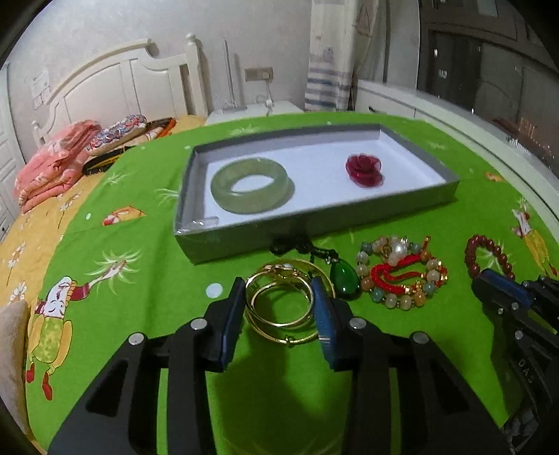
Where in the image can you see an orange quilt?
(31, 231)

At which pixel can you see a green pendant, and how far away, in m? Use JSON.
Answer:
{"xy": [344, 285], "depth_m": 0.136}

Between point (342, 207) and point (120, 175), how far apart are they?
366 millimetres

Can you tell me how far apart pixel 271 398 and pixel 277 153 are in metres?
0.270

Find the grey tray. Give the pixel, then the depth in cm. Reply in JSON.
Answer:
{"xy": [314, 228], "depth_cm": 16.5}

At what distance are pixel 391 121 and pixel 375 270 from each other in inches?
17.40

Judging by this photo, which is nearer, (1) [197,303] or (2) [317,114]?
(1) [197,303]

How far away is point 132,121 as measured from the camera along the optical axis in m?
0.797

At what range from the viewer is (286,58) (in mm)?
1032

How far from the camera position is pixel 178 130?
967 millimetres

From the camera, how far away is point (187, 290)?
0.144 meters

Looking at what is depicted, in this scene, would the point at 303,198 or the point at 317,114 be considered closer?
the point at 303,198

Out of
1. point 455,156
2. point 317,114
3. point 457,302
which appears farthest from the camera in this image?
point 317,114

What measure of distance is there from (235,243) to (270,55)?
1.374 metres

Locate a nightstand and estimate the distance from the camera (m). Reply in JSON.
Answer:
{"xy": [252, 109], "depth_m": 1.100}

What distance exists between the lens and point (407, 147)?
253 mm

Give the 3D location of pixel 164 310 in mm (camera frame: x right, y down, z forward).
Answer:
(-82, 58, 131)

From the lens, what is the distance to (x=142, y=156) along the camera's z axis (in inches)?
13.50

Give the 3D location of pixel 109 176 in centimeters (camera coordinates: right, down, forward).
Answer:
(-31.8, -10.1, 30.3)

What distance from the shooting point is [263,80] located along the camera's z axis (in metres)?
1.118

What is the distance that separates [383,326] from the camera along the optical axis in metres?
0.118

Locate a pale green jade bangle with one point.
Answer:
(250, 189)
